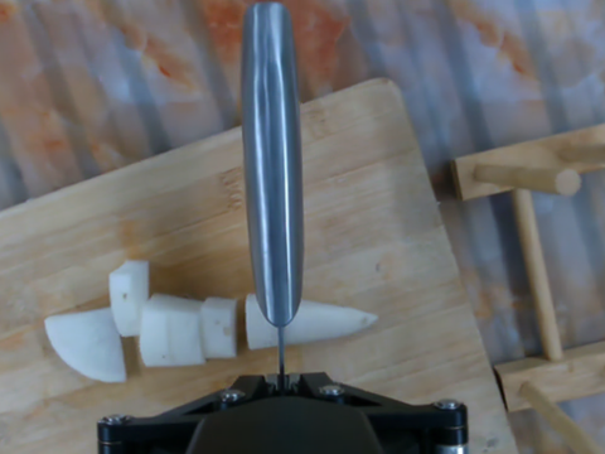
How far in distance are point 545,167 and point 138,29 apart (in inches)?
8.59

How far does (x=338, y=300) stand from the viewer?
29.4cm

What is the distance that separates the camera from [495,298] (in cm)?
31.1

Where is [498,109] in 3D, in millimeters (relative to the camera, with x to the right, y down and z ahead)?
(102, -61, 301)

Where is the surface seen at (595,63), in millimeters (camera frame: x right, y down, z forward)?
(150, -84, 299)

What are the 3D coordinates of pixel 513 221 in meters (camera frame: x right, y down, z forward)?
(0.112, -0.003, 0.307)

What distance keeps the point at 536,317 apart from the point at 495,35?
0.149 meters

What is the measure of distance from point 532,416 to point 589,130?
6.12 inches

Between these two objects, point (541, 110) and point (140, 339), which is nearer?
point (140, 339)

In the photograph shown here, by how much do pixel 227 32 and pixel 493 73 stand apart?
13.9 centimetres

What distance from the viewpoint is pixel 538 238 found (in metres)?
0.300

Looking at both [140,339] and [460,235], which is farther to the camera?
[460,235]

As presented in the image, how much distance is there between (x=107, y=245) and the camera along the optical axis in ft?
0.955

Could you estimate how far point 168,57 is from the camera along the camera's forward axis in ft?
0.975

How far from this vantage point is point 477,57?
298 mm

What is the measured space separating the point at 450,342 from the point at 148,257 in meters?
0.162

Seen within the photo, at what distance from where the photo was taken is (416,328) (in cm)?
29.5

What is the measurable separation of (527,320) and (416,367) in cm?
6.8

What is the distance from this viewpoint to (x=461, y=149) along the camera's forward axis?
30.4 centimetres

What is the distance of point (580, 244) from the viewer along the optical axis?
0.309 m
